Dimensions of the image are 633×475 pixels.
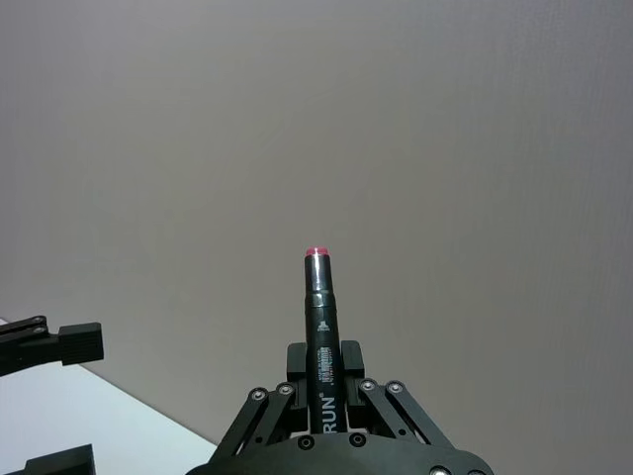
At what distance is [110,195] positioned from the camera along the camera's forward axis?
46.7 cm

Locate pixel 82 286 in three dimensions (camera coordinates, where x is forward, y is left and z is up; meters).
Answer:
(0.515, 0.308, -0.065)

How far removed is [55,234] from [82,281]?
8.9 cm

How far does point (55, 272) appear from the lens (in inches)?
21.65

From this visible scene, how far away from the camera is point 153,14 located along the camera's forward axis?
1.327 ft

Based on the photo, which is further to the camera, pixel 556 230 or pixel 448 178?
pixel 448 178

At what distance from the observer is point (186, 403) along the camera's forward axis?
16.61 inches

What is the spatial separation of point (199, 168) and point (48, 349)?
0.235m

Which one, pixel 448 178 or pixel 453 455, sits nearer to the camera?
pixel 453 455

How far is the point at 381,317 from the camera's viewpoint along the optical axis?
0.972 ft

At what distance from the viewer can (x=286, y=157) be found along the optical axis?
333 mm

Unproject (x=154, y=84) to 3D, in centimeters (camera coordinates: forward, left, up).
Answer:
(41.2, 16.9, 16.3)

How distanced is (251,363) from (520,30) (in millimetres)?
336

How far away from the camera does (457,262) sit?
263mm

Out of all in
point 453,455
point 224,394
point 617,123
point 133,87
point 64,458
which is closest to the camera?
point 453,455

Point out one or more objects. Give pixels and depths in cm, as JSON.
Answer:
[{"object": "pen", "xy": [321, 328], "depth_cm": 15.5}]

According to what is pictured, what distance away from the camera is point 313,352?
0.489 ft

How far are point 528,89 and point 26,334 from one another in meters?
0.305
